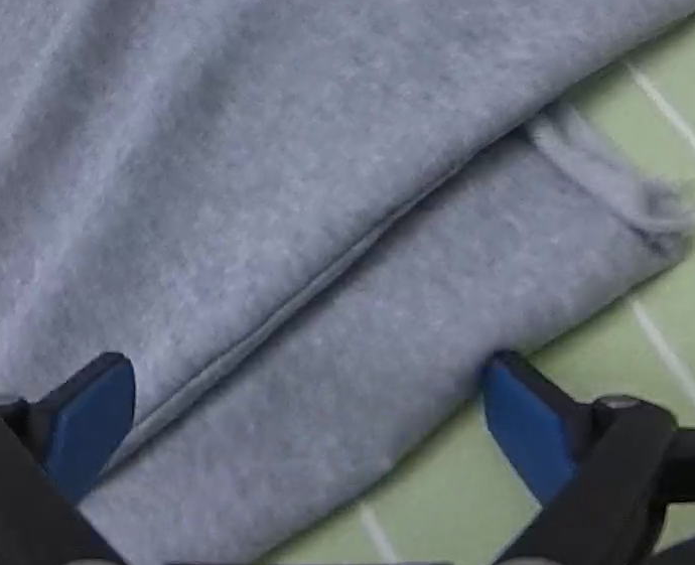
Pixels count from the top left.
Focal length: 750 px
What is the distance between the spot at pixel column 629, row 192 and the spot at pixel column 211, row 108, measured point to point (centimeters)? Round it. About 12cm.
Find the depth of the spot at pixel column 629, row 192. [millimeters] About 170mm.
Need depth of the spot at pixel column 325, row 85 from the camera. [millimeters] About 200mm.
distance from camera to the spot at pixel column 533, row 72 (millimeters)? About 180mm.
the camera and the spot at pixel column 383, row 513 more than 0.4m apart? No.
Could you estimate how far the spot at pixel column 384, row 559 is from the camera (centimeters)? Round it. About 16cm.
